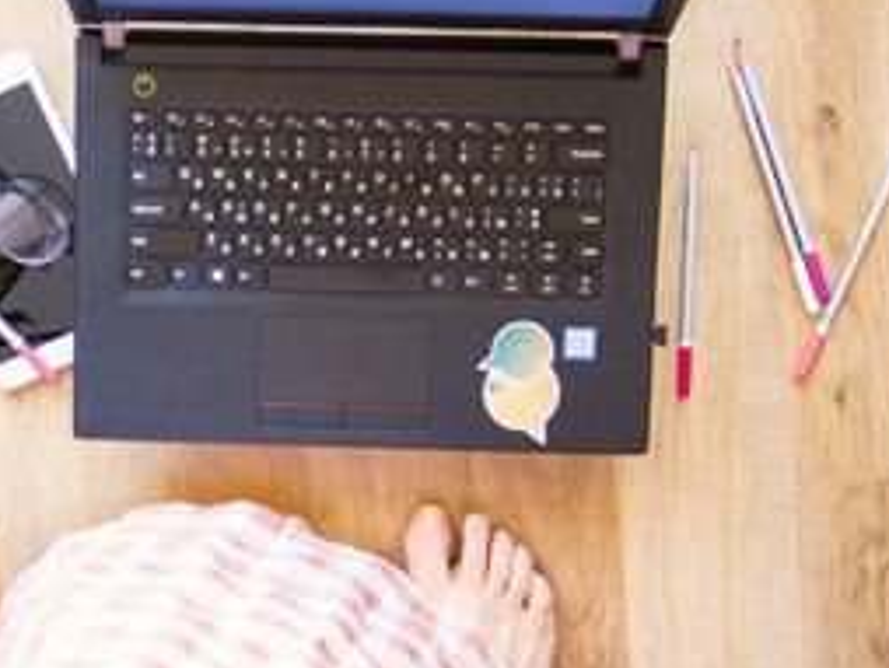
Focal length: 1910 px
<question>Need the laptop keyboard @ x=365, y=204's length.
[a] 0.130 m
[b] 0.260 m
[c] 0.065 m</question>
<answer>b</answer>
<question>Length of the straight line joining the laptop keyboard @ x=365, y=204 and the laptop @ x=372, y=159?
[a] 0.040 m
[b] 0.025 m</question>
<answer>b</answer>
